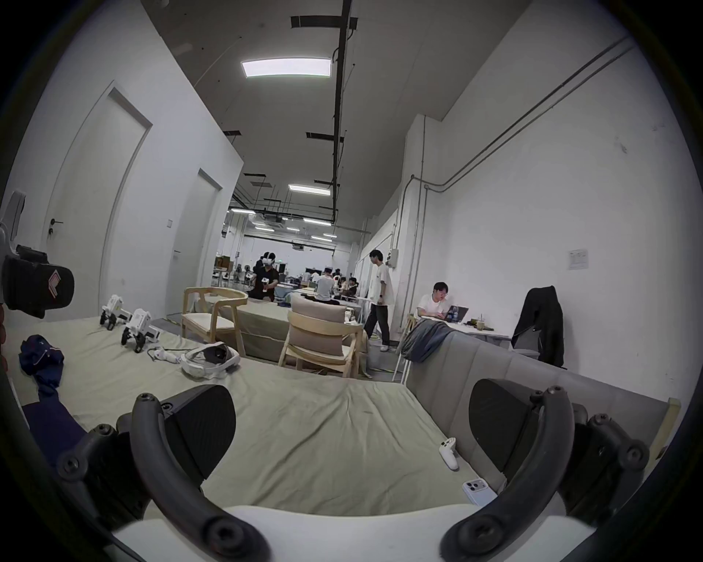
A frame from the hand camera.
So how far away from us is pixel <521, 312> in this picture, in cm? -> 137.1 cm
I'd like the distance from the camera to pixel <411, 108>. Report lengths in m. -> 3.693 m
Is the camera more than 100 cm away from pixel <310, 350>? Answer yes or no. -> yes
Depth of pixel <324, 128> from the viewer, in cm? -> 493.5 cm
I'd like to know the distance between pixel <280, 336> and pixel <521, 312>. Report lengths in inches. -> 89.5 in
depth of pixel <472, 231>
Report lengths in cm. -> 265.9 cm
